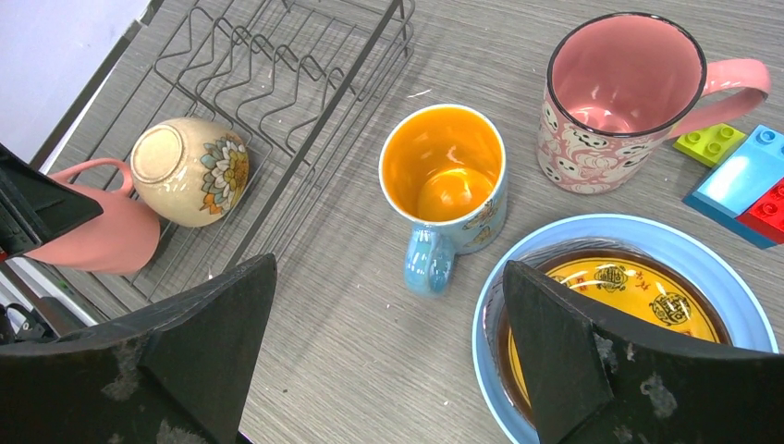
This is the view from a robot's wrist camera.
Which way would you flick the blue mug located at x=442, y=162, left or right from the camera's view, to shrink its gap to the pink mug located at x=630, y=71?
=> Right.
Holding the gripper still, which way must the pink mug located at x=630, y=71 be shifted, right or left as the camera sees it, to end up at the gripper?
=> Left.
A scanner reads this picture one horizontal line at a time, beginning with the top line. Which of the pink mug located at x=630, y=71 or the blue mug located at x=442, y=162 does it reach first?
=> The pink mug.
